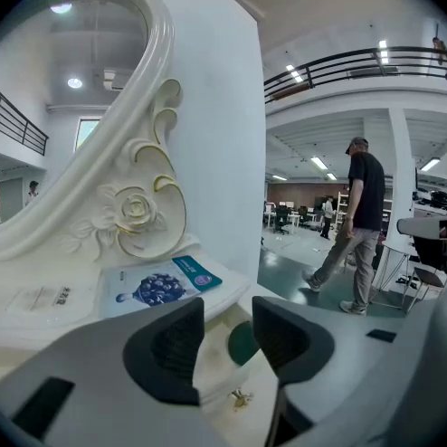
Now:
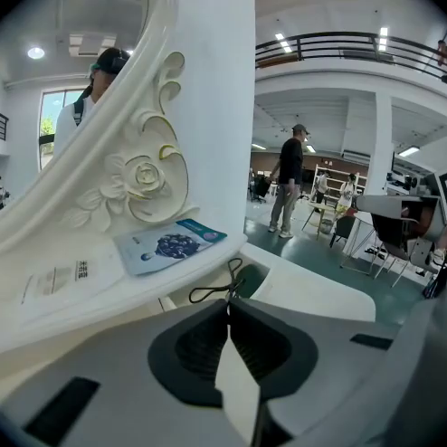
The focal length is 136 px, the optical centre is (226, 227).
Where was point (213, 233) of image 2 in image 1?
[208, 276]
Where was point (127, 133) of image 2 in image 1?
[119, 163]
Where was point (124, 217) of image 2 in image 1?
[114, 249]
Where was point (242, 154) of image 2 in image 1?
[254, 184]
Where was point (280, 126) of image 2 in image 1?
[299, 156]
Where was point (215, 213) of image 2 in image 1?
[224, 249]
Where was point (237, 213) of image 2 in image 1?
[249, 249]
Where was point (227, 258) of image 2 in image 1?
[219, 311]
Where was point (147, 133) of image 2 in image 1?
[141, 163]
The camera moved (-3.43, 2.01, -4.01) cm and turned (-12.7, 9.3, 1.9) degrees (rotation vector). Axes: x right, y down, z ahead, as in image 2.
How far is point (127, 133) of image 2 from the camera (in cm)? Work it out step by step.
Same point in image 1: (119, 163)
Lens distortion: too large to triangulate
Estimated depth ≈ 14.3 cm
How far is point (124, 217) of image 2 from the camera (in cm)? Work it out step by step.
Same point in image 1: (114, 249)
Lens distortion: too large to triangulate
Estimated depth ≈ 18.4 cm
